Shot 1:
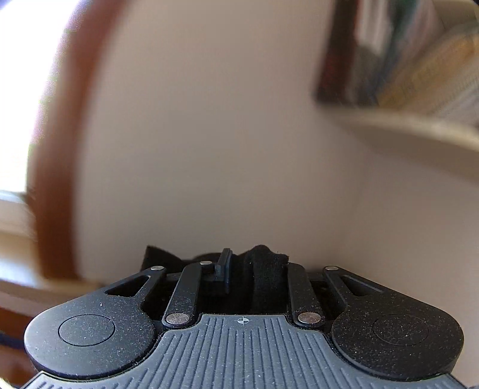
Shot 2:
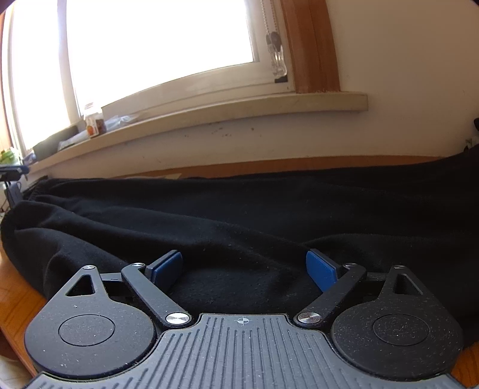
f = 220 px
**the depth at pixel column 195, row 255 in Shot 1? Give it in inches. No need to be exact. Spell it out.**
ten inches

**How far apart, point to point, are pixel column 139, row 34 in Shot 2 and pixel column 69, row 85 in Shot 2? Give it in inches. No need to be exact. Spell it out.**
twelve inches

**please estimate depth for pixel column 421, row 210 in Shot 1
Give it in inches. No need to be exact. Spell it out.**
fourteen inches

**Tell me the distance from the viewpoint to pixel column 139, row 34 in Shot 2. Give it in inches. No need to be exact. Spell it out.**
fifteen inches

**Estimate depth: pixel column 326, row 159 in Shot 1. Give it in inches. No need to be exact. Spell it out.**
thirteen inches

